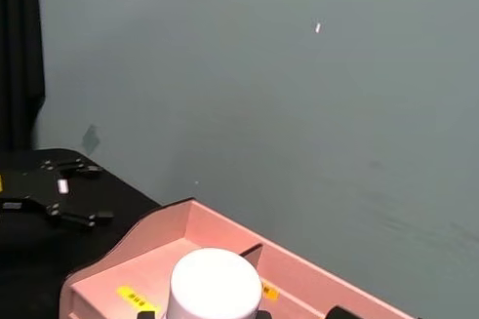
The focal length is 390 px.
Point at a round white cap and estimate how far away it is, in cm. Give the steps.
Pixel: (215, 295)
Edges: (170, 292), (254, 313)
Span in pixels = √((254 − 170)² + (313 − 292)²) = 87 px
True span ≈ 3.0 cm
Distance from the camera = focal length × true span / span in pixels = 390 × 3.0 / 87 = 13.4 cm
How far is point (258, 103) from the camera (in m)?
0.58
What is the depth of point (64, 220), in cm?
42.6
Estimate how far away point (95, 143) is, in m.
0.90
